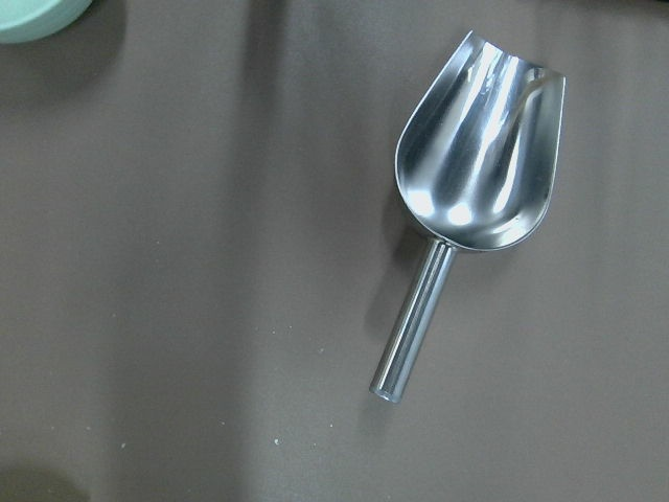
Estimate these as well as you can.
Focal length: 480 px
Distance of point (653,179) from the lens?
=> Point (653,179) sits about 13.0 inches away.
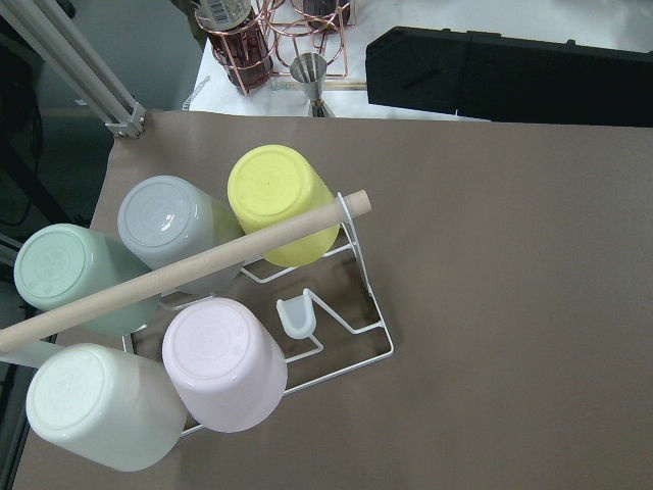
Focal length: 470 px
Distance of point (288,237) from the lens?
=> Point (288,237) sits about 10.7 inches away.
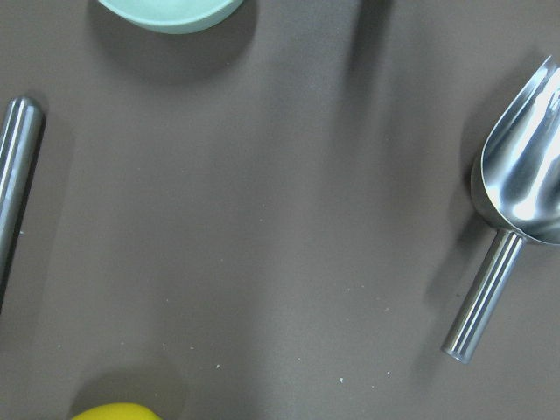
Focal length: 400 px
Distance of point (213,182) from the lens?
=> Point (213,182) sits about 12.6 inches away.
